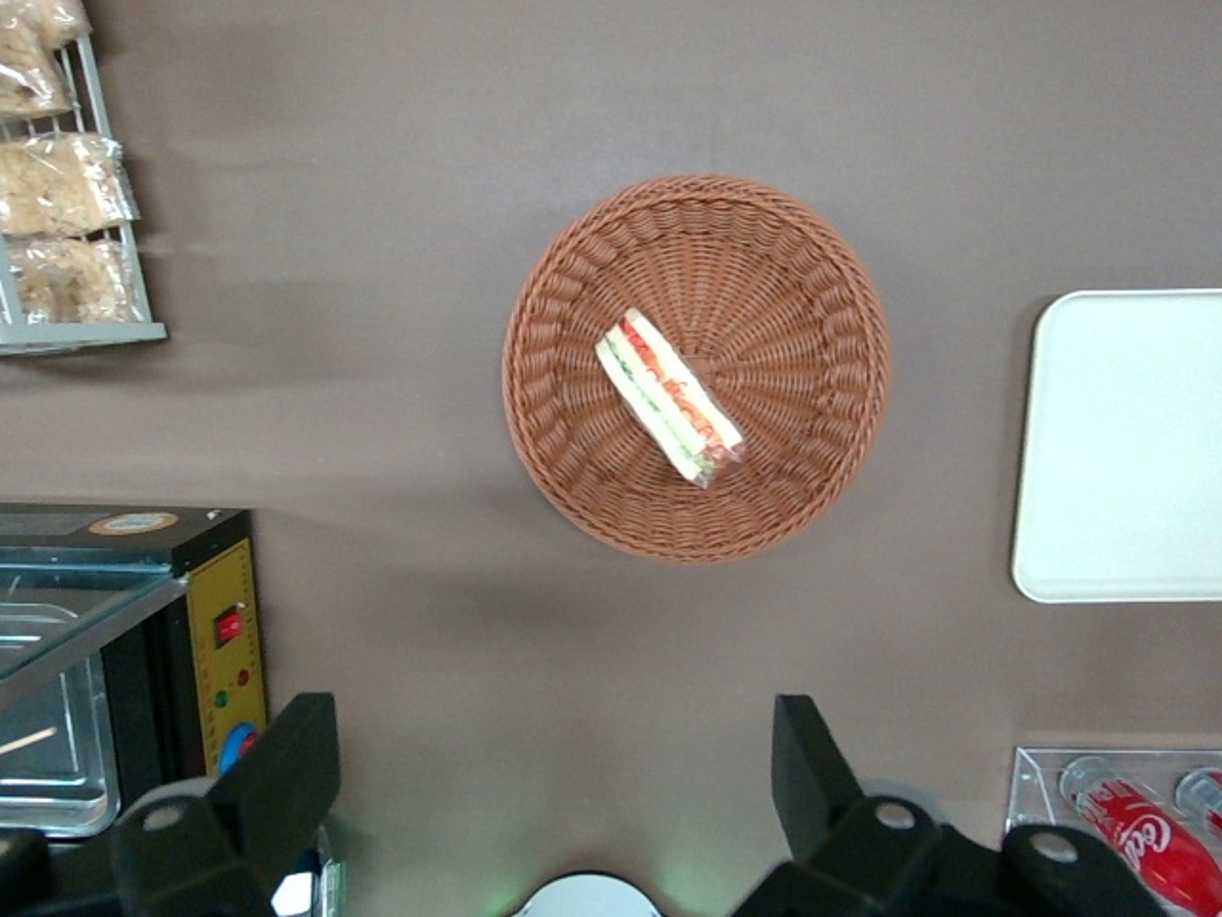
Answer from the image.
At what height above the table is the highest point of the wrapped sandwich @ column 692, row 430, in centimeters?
12.7

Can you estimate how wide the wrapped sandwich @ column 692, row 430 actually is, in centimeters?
5.0

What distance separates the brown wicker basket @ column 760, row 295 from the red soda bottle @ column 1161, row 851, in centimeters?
54.1

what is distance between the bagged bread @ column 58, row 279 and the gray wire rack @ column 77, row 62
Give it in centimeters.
16.8

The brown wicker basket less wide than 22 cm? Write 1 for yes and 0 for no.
0

